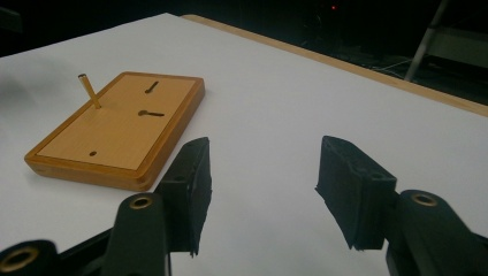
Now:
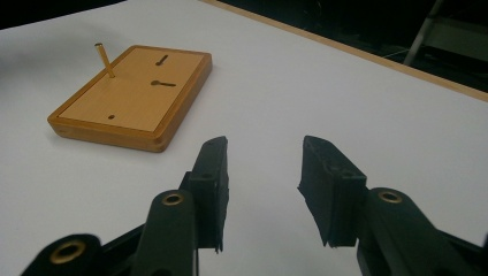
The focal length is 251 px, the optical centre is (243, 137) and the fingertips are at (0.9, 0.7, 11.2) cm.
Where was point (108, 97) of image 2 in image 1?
[92, 130]
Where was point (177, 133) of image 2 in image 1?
[164, 170]
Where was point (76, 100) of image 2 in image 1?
[57, 136]
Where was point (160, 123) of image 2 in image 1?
[144, 159]
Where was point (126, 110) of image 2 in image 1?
[109, 146]
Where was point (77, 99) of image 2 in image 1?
[58, 134]
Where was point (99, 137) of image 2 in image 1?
[79, 176]
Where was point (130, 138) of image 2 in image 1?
[111, 177]
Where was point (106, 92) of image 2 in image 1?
[90, 125]
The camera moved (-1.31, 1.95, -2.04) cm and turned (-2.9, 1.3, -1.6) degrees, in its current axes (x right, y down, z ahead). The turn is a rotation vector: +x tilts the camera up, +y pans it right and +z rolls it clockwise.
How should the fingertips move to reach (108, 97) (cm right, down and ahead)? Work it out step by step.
Same point in image 1: (92, 130)
Lens distortion: small
Without the rotation = (92, 130) rotated by (2.9, -1.3, 1.6) degrees = (84, 113)
Parallax in x = 84 − 108 = -24 px
Pixels from centre = 84 − 243 = -159 px
Depth = (focal length × move right − pixels from centre × move ahead) ÷ parallax = (251 × (-1.31) − (-159) × (-2.04)) ÷ (-24) = (-328.81 − 324.36) ÷ (-24) = -653.17 ÷ (-24) = 27.2 cm
Right of the camera = (x − centre x) × depth ÷ focal length = (108 − 243) × 27.2 ÷ 251 = -14.6 cm
Down from the camera = (y − centre y) × depth ÷ focal length = (97 − 137) × 27.2 ÷ 251 = -4.3 cm
From the fingertips = (right, down, depth) − fingertips = (-14.6, -4.3, 27.2) − (0.9, 0.7, 11.2) = (-15.5, -5.0, 16.0) cm
Between the fingers? no
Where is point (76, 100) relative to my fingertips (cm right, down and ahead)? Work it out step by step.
Same point in image 1: (57, 136)
Lens distortion: small
Without the rotation = (57, 136) rotated by (2.9, -1.3, 1.6) degrees = (48, 118)
Parallax in x = 48 − 76 = -28 px
Pixels from centre = 48 − 243 = -195 px
Depth = (focal length × move right − pixels from centre × move ahead) ÷ parallax = (251 × (-1.31) − (-195) × (-2.04)) ÷ (-28) = (-328.81 − 397.8) ÷ (-28) = -726.61 ÷ (-28) = 26.0 cm
Right of the camera ≈ -17.5 cm
Down from the camera ≈ -3.9 cm
From the fingertips = (right, down, depth) − fingertips = (-17.5, -3.9, 26.0) − (0.9, 0.7, 11.2) = (-18.4, -4.6, 14.8) cm
Between the fingers? no
